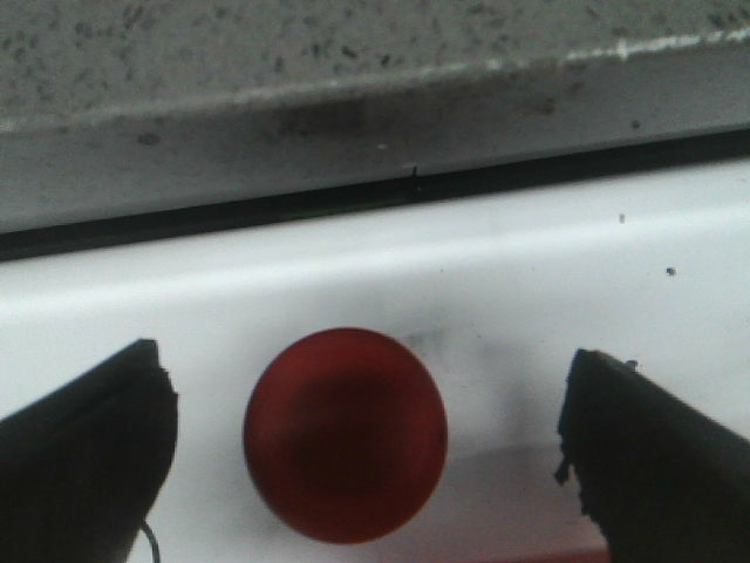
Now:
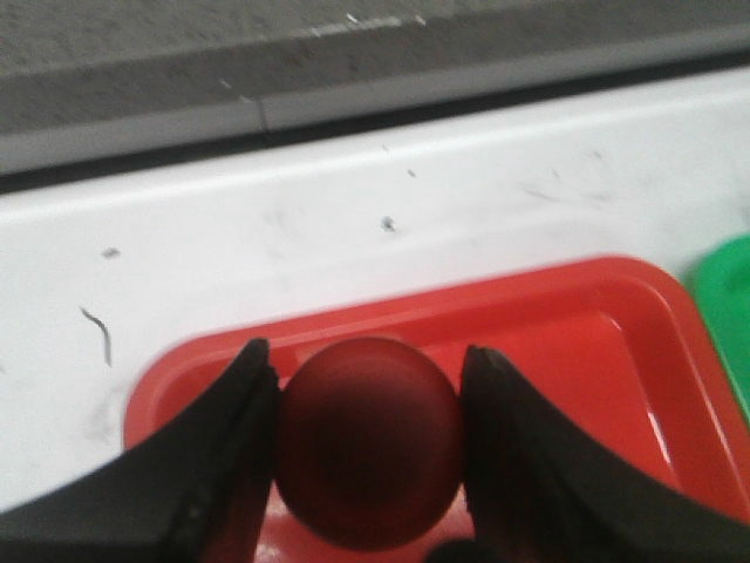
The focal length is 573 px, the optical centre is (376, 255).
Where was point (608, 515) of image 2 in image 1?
on the gripper
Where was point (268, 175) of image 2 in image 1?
[417, 259]
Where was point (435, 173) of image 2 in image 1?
[716, 273]
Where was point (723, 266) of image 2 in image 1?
out of view
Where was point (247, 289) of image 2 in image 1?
hidden
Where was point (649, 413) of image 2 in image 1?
out of view
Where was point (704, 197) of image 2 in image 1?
out of view
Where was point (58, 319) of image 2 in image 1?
hidden
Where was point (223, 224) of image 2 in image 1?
hidden
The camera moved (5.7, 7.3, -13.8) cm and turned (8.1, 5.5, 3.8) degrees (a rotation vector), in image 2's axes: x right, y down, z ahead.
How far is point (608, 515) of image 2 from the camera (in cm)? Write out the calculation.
Match in image 1: it moves with the camera, so can't triangulate
Depth by eye ≈ 6.5 cm
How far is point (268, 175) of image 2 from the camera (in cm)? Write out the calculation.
Match in image 1: (417, 259)
Lens distortion: small
Corrected for the turn = (417, 259) rotated by (-8.1, -5.5, -3.8) degrees = (365, 340)
Disparity in y = 340 - 175 = 165 px
Pixels from centre = 340 - 255 = 85 px
Depth = (focal length × move down - pixels from centre × move ahead) / disparity = (573 × 7.3 - 85 × (-13.8)) / 165 = (4182.9 - (-1173)) / 165 = 5355.9 / 165 = 32.5 cm
